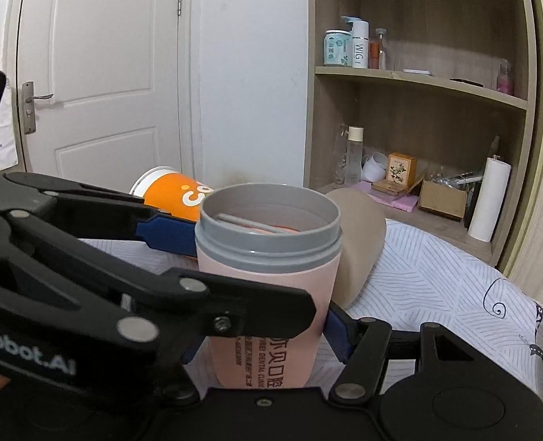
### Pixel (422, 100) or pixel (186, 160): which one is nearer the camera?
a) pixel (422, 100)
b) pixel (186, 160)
a) pixel (422, 100)

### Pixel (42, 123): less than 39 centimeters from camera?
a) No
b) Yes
a) No

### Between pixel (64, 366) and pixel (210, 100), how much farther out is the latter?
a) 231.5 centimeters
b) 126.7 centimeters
b) 126.7 centimeters

